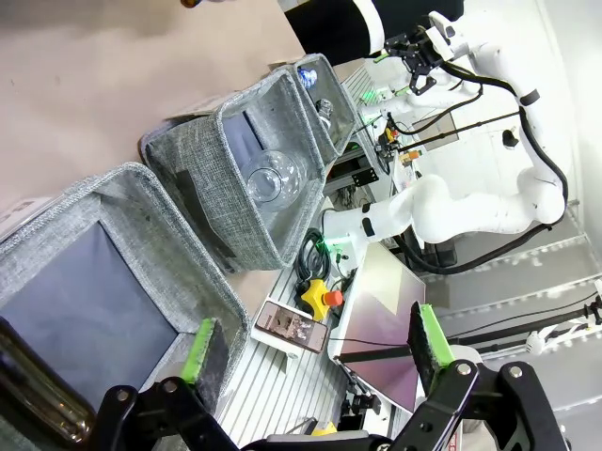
The scene depth at point (343, 285) is 1074 millimeters.
The scene depth at point (507, 102) is 2503 millimeters.
Going straight from point (150, 159) to point (456, 276) covers 3332 millimeters.
Of point (150, 159) and point (456, 276), nearest the camera position is point (150, 159).
The distance separating point (343, 285) and point (286, 23) is roughly 842 millimeters.
distance from point (507, 102) to point (73, 65) is roughly 3186 millimeters
The photo places point (286, 23) at a depth of 903 millimeters.
Between point (489, 17) and point (73, 65), the greater distance from the camera belongs to point (489, 17).
